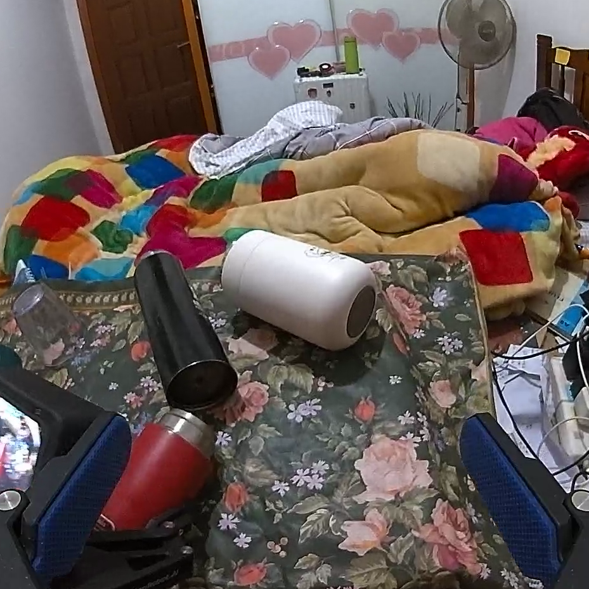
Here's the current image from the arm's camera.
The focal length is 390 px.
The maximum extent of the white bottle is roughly 0.144 metres.
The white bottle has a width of 0.077 metres.
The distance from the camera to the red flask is 0.228 metres.
